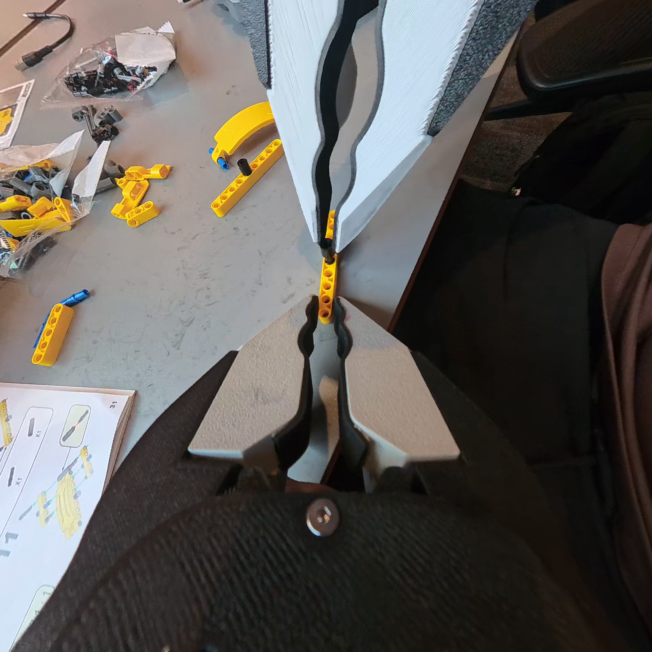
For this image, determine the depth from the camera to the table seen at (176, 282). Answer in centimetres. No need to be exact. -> 18
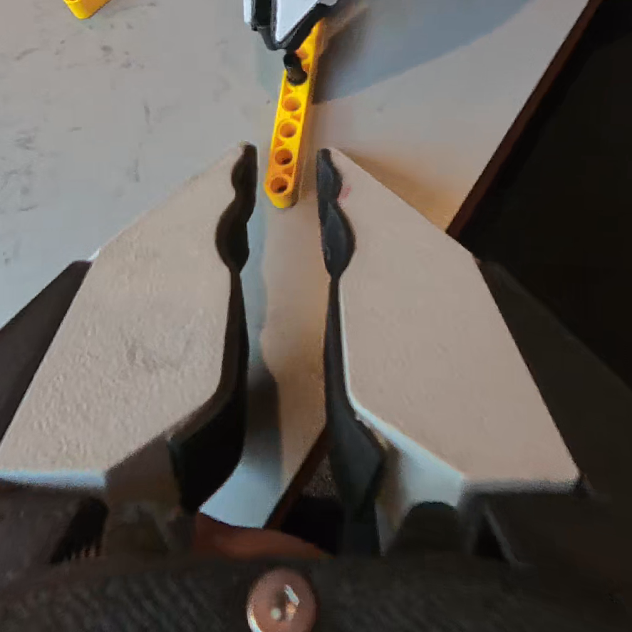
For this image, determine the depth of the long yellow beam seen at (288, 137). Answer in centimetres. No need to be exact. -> 15
